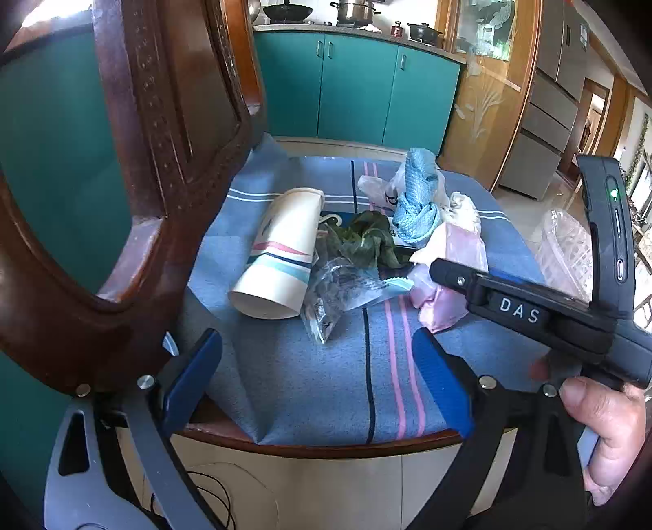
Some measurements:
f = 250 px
I'm about to grab the paper cup at pixel (281, 253). How wide is it?
(A) 21 mm
(B) 10 mm
(C) 5 mm
(D) 42 mm
Answer: D
Checking: how far is the wooden chair at pixel (135, 162) from the blue striped cloth at pixel (326, 374)?
(A) 41 mm
(B) 182 mm
(C) 86 mm
Answer: B
Length of the paper cup at pixel (281, 253) (longest side)?
(A) 56 mm
(B) 31 mm
(C) 101 mm
Answer: C
how far away is the paper cup at pixel (281, 253) from the camera in this shot
(A) 77 mm
(B) 18 mm
(C) 37 mm
(D) 159 mm
Answer: D
